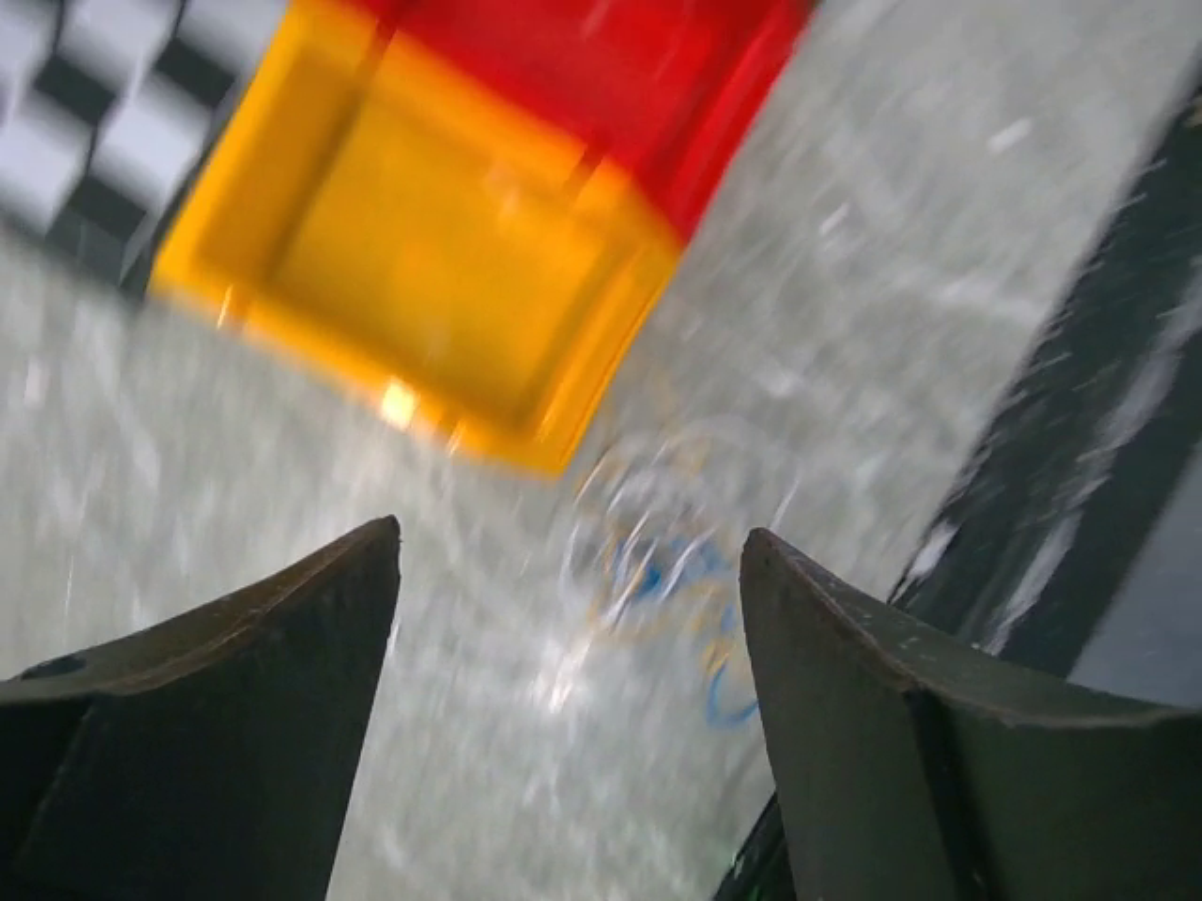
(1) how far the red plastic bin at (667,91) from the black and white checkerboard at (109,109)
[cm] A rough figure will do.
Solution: ~25 centimeters
